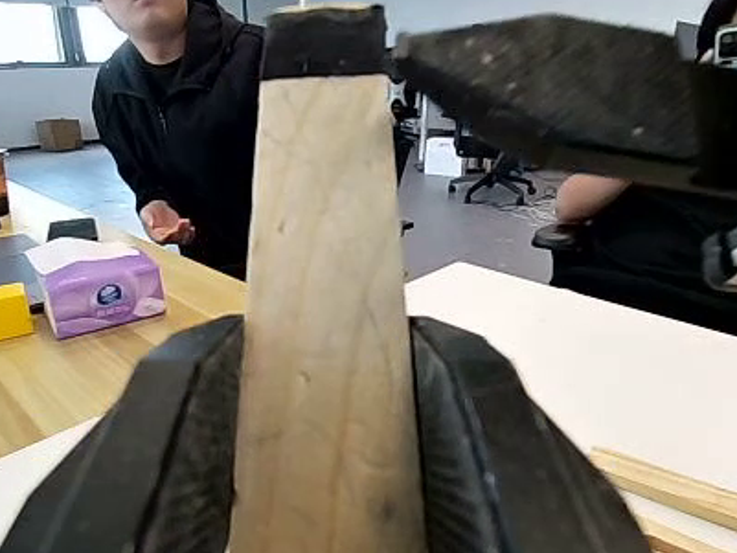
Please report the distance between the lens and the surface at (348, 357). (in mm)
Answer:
87
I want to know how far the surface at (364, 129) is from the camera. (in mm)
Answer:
101
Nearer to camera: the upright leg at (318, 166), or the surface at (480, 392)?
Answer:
surface at (480, 392)
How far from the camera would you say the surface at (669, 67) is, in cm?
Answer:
10.7
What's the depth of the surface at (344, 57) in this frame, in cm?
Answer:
10.6
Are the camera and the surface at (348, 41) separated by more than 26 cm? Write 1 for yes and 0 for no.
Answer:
0
